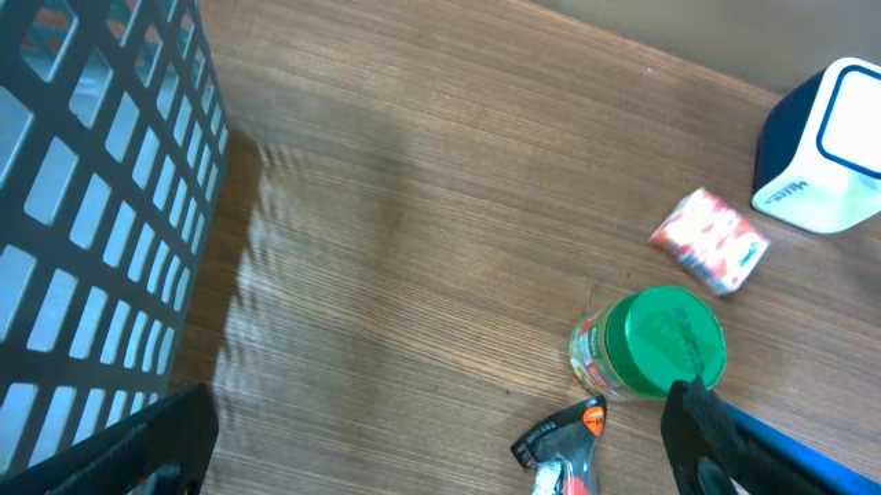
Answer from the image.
Q1. Would the blue-grey basket near (114, 132) be on the left or right hand side of a person looking over the camera's shoulder?
[1] left
[2] right
A1. 1

Q2. Would the right arm have the shorter reach to the orange-and-white plastic packet near (705, 234), if arms stood at the photo's left and right edges?
[1] yes
[2] no
A2. 1

